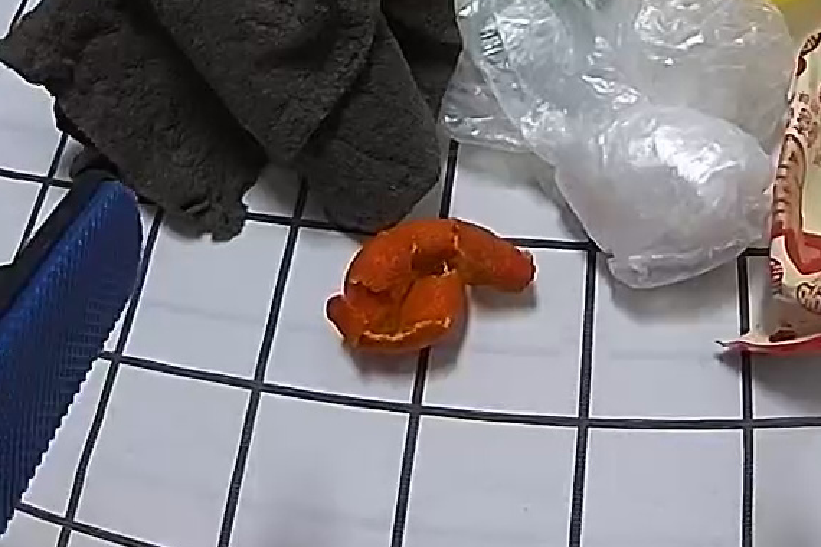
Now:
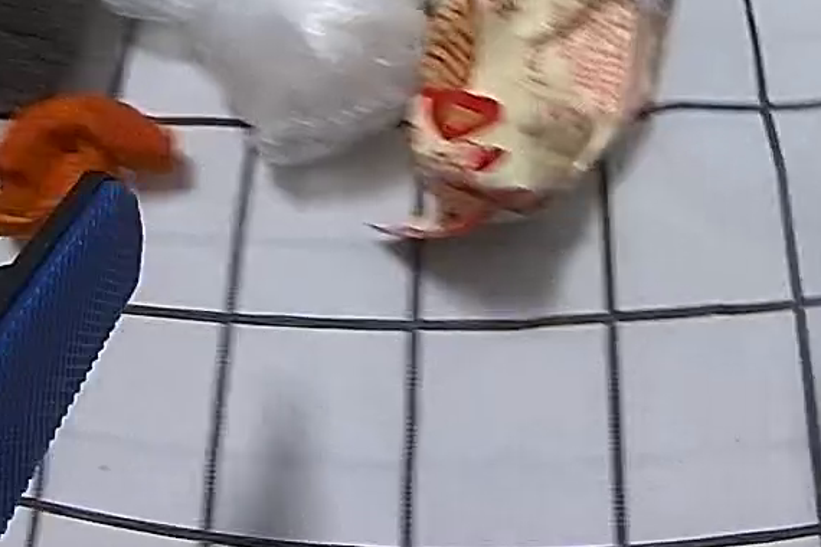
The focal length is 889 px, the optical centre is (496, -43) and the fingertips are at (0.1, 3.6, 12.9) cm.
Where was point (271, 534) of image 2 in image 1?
out of view
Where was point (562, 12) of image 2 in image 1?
out of view
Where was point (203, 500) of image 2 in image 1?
out of view
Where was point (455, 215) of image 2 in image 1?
[791, 334]
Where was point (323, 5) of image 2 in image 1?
[702, 155]
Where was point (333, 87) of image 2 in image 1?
[710, 227]
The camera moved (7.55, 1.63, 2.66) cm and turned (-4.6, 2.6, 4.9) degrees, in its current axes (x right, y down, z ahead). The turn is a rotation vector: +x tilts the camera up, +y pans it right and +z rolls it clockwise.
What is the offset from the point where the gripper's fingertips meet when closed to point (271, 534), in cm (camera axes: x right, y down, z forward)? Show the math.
Same point in image 1: out of view, so can't triangulate
Estimated depth ~ 13.8 cm
Right of the camera ~ -4.3 cm
Down from the camera ~ 10.9 cm
Offset = (right, down, depth) - fingertips = (-4.3, 10.9, 13.8) - (0.1, 3.6, 12.9) = (-4.4, 7.3, 0.9) cm
Would the fingertips close on that exact spot? no
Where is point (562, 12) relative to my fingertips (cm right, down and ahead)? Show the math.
Same point in image 1: out of view, so can't triangulate
Estimated depth ~ 19.9 cm
Right of the camera = (x - centre x) * depth / focal length = (562 - 496) * 19.9 / 889 = 1.5 cm
Down from the camera = (y - centre y) * depth / focal length = (12 - (-43)) * 19.9 / 889 = 1.2 cm
Offset = (right, down, depth) - fingertips = (1.5, 1.2, 19.9) - (0.1, 3.6, 12.9) = (1.4, -2.4, 7.0) cm
Would the fingertips close on that exact spot? no
